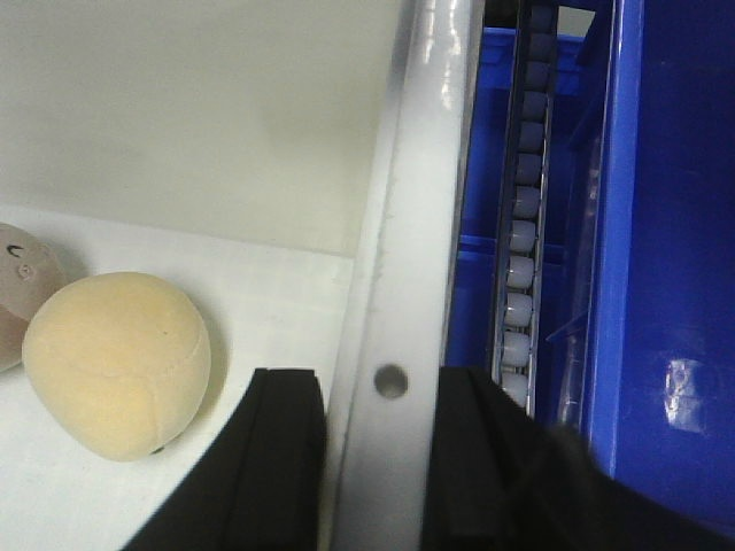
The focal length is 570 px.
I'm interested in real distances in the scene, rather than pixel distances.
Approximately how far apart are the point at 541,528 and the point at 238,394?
0.866 ft

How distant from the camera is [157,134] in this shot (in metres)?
0.243

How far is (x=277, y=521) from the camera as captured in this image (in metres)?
0.070

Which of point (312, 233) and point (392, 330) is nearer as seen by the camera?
point (392, 330)

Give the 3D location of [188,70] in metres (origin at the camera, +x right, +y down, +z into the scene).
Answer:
(-0.060, -0.064, 0.194)

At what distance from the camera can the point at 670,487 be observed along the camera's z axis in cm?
39.9

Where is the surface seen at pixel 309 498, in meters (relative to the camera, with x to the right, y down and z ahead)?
(-0.008, 0.034, 0.080)

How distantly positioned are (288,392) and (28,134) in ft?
0.764

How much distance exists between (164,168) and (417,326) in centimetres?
21.7

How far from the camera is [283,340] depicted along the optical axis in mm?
325

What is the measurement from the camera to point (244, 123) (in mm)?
218

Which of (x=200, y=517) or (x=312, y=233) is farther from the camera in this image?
(x=312, y=233)

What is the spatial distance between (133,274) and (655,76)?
46.7cm

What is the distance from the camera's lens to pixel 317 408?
0.314ft

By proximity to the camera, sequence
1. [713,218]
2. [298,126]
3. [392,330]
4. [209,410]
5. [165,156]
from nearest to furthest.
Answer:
1. [392,330]
2. [298,126]
3. [165,156]
4. [209,410]
5. [713,218]

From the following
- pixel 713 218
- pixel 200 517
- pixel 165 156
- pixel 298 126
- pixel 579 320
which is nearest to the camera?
pixel 200 517

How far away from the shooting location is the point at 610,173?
1.014 ft

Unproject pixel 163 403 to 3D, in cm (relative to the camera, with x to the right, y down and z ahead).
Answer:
(-9.1, 6.5, 25.5)

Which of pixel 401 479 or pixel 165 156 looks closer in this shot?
pixel 401 479

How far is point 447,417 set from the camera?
3.53 inches

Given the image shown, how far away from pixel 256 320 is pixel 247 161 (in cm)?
11.3

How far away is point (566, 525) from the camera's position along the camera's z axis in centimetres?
6.4

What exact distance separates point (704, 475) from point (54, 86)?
455 mm
